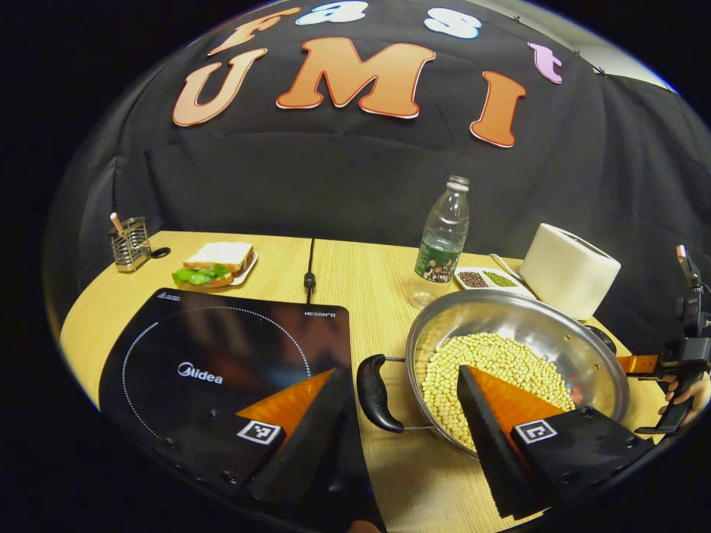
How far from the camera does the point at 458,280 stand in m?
0.424

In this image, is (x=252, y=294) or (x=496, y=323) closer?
(x=496, y=323)

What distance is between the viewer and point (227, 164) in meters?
0.500

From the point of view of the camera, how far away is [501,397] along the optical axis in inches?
3.36

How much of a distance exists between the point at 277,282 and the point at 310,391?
0.300m

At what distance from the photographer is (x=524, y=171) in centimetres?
48.7

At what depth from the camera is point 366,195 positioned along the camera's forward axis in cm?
54.9

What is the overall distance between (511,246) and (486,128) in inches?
17.08

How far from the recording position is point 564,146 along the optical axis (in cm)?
40.9

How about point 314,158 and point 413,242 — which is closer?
point 314,158

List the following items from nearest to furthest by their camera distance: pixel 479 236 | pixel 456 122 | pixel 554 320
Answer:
pixel 554 320 → pixel 456 122 → pixel 479 236

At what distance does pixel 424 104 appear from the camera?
399mm

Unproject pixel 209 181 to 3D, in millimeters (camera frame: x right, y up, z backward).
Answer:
(-416, 258, -524)

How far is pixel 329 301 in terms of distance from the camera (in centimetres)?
35.7

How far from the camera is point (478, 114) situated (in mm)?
409

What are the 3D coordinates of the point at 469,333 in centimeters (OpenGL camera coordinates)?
(14.3, -9.9, -26.5)

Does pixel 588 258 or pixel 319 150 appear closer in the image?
pixel 588 258

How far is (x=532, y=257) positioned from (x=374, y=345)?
0.426 meters

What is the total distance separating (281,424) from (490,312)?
0.914 ft

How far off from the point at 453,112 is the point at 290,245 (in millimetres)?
529

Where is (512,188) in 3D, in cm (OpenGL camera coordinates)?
(43.0, 25.6, -52.4)

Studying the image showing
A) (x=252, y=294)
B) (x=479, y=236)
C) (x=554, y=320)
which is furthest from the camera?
(x=479, y=236)

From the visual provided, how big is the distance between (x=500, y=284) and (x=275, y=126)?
64.8cm
